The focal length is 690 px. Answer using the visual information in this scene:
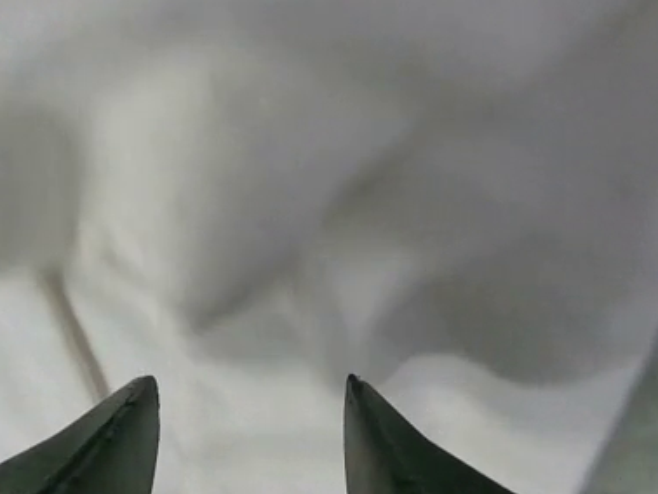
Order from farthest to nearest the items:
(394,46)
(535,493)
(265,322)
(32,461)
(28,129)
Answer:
(535,493), (265,322), (28,129), (394,46), (32,461)

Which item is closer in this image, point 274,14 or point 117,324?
point 274,14

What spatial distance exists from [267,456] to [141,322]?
0.197ft

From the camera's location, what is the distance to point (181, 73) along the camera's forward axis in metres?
0.126

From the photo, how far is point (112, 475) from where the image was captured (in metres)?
0.103

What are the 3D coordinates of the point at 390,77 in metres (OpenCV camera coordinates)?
(0.010, -0.028, 0.119)

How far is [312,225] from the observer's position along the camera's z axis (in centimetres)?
14.2

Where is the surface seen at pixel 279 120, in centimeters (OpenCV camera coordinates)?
(-0.9, -2.3, 12.7)

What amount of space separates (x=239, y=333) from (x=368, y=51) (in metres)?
0.078

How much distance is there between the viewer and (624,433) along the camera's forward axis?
6.52 inches

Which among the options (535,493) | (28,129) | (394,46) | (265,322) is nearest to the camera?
(394,46)

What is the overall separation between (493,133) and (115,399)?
8.4cm

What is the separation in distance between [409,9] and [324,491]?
146 mm

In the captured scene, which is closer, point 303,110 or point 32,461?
point 32,461

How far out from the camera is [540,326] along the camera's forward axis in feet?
0.489

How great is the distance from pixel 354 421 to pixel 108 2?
0.086m

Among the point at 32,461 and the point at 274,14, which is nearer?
the point at 32,461

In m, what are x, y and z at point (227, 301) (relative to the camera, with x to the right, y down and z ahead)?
(-0.024, 0.013, 0.158)

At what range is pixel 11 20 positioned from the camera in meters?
0.124

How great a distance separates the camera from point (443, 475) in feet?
0.297

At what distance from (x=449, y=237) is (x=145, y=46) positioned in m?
0.068

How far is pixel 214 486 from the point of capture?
8.45 inches

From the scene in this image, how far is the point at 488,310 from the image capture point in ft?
0.489
